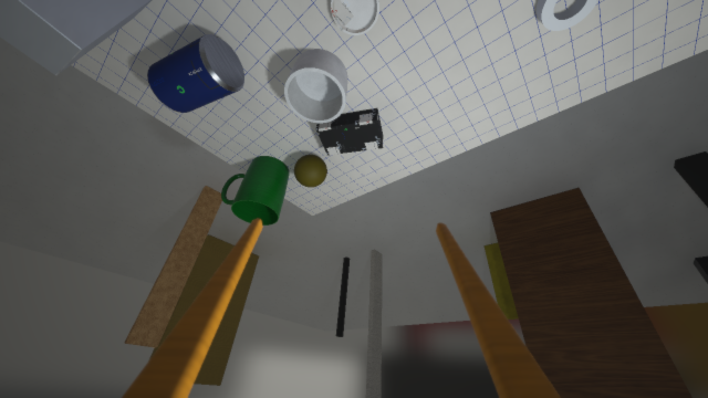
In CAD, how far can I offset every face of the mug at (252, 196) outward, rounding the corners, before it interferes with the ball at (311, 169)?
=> approx. 31 millimeters
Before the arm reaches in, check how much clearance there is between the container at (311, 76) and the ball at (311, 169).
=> approx. 108 millimeters
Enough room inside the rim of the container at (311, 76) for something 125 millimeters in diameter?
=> nope
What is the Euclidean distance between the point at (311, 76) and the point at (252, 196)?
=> approx. 236 millimeters
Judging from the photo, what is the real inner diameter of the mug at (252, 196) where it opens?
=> approx. 88 millimeters
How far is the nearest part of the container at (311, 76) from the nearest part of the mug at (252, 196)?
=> approx. 170 millimeters
